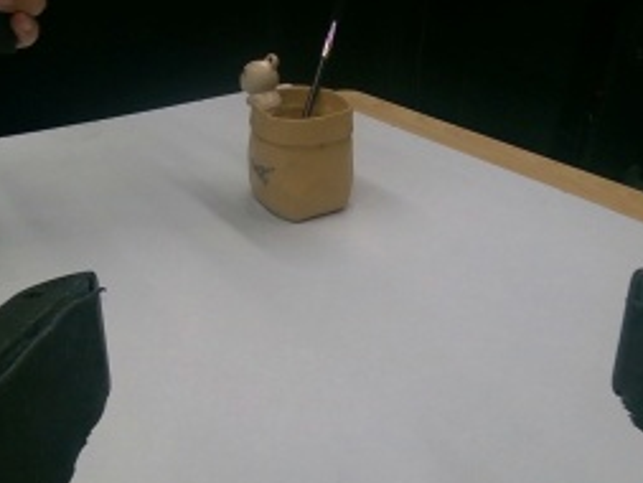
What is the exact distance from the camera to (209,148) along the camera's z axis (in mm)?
521

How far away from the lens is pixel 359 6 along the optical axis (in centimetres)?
142.9

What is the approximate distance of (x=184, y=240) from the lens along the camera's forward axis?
1.237ft

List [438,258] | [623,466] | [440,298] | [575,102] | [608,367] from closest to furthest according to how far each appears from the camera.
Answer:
[623,466] < [608,367] < [440,298] < [438,258] < [575,102]

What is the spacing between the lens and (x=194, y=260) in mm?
354

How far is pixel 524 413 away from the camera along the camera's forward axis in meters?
0.25

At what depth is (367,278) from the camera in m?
0.34

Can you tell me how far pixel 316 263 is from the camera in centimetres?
35.5

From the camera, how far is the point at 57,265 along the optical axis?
347 mm

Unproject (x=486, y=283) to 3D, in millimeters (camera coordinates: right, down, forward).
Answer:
(100, 26, 338)

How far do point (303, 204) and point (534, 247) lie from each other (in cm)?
16.1

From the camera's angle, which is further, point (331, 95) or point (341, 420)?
point (331, 95)

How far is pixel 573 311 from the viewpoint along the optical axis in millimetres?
316

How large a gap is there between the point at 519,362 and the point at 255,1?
1.13 m

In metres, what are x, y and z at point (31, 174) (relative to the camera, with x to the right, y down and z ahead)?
(-0.247, -0.057, 0.466)

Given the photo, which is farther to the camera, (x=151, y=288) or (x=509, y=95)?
(x=509, y=95)

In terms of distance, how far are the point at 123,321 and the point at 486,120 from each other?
1.49 meters

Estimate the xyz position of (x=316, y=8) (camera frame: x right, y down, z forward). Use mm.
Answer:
(-13, -564, 1354)

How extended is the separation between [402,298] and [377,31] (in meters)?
1.31

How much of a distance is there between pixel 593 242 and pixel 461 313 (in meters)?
0.14

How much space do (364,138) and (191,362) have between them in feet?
1.10

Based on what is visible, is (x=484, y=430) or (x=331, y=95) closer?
(x=484, y=430)

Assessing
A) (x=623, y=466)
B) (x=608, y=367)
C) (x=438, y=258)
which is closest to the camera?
(x=623, y=466)
